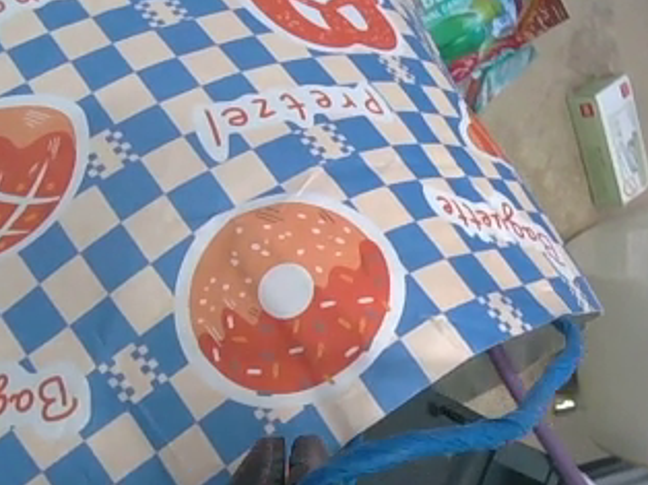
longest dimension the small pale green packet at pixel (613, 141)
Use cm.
Roughly 12.1 centimeters
